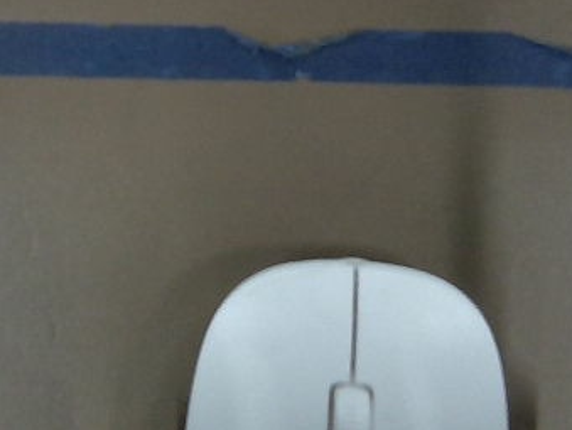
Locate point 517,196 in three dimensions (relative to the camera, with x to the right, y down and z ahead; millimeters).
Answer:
(44, -4, 149)

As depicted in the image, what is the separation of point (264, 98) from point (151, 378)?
59 mm

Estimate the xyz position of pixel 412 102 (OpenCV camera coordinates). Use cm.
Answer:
(2.4, -2.1, 14.7)

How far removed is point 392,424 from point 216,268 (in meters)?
0.044

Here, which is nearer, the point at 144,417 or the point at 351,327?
the point at 351,327

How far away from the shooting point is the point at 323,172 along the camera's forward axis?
150 millimetres

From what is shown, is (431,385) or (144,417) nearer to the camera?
(431,385)

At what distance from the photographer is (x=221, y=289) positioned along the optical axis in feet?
0.503

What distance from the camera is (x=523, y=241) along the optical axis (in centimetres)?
15.0

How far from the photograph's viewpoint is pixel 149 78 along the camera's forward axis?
0.148 metres

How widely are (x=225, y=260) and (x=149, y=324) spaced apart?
0.065 feet

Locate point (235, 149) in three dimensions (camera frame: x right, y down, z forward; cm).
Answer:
(-1.0, -1.3, 15.0)

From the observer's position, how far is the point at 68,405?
157mm

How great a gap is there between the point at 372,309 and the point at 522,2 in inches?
2.49

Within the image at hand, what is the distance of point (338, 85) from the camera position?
5.80 inches

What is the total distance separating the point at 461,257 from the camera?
0.496ft

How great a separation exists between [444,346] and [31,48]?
0.308 ft

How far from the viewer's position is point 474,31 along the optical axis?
0.477ft

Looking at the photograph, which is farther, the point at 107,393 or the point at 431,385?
the point at 107,393

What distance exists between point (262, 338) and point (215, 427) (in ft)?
0.057

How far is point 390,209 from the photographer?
150mm
